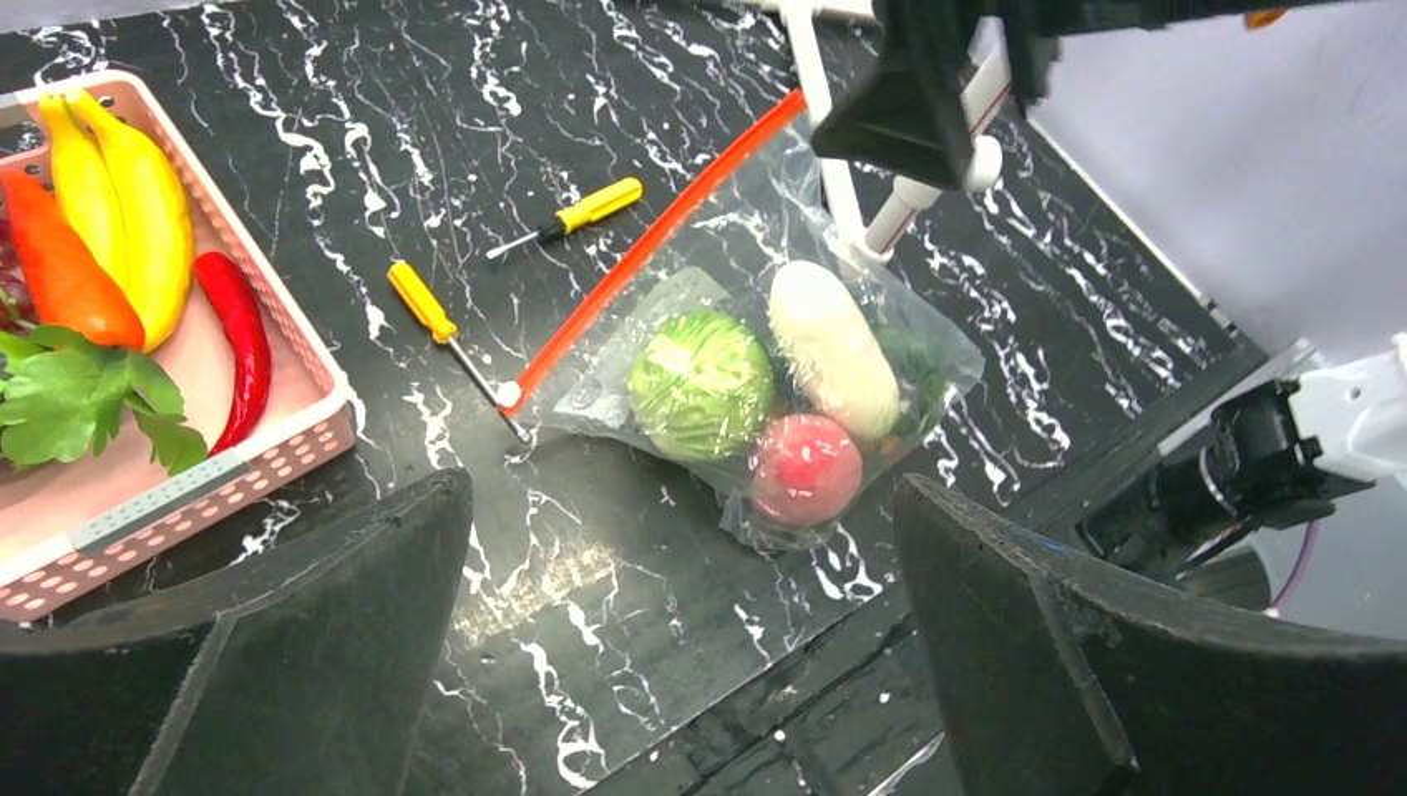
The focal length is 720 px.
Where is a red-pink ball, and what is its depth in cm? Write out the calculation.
Pixel: (808, 468)
Edge pixels: (807, 415), (807, 524)
Span in the image = 524 − 415 = 109 px
True span ≈ 6.9 cm
Depth = focal length × true span / span in the image = 720 × 6.9 / 109 = 45.6 cm
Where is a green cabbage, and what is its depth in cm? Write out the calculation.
Pixel: (701, 382)
Edge pixels: (678, 318), (724, 456)
Span in the image = √((724 − 678)² + (456 − 318)²) = 145 px
True span ≈ 9.5 cm
Depth = focal length × true span / span in the image = 720 × 9.5 / 145 = 47.2 cm
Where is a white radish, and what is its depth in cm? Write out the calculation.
Pixel: (842, 372)
Edge pixels: (784, 265), (877, 439)
Span in the image = √((877 − 784)² + (439 − 265)²) = 197 px
True span ≈ 13.1 cm
Depth = focal length × true span / span in the image = 720 × 13.1 / 197 = 47.9 cm
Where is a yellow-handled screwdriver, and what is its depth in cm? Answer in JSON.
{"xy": [618, 194], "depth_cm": 59.5}
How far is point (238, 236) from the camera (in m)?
0.43
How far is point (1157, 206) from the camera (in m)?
0.78
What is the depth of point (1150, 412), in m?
0.64
